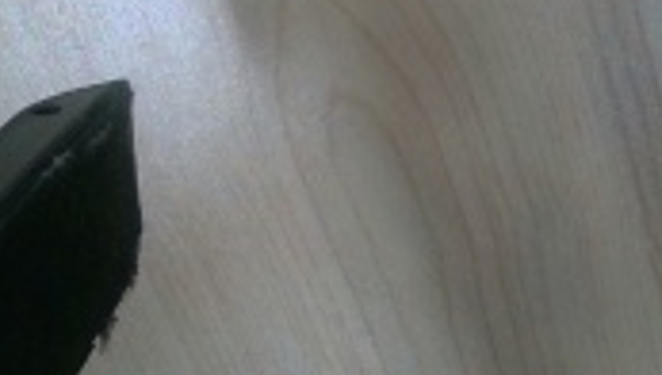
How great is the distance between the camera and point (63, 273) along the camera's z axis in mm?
83

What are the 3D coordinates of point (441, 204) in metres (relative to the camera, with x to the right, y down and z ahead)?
(0.021, 0.003, 0.155)

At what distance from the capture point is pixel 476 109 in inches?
5.85

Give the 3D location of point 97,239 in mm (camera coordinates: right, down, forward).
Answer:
(-25, 5, 91)

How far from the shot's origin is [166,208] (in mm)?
156

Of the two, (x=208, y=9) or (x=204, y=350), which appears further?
(x=204, y=350)

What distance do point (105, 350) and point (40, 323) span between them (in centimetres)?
9.2

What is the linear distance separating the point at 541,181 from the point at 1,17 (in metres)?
0.100

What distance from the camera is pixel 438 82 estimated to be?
0.481 ft

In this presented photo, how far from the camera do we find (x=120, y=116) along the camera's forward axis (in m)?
0.097

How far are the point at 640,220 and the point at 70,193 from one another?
111mm

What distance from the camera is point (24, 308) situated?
75mm

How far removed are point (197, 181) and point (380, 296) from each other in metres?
0.041

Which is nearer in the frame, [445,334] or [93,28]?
[93,28]

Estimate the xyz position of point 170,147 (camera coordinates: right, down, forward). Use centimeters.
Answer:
(-2.9, -0.8, 15.2)

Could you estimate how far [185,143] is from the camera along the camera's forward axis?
0.151m

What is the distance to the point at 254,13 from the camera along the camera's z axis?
143 mm

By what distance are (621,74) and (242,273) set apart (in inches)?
3.11

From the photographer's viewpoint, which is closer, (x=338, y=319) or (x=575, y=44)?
(x=575, y=44)

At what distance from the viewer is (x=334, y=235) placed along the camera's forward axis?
15.8 cm

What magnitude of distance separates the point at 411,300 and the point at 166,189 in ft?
0.167
